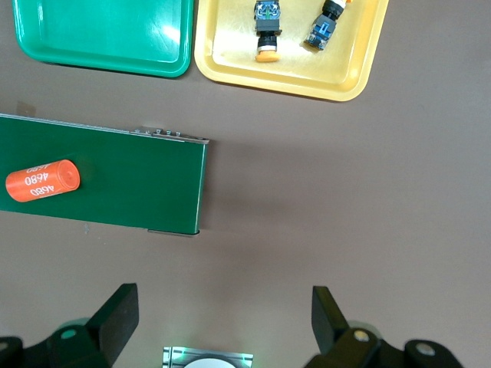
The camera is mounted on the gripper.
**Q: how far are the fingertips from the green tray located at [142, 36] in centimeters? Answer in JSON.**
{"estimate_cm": 43.4}

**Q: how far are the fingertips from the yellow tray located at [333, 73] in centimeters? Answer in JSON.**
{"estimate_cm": 41.7}

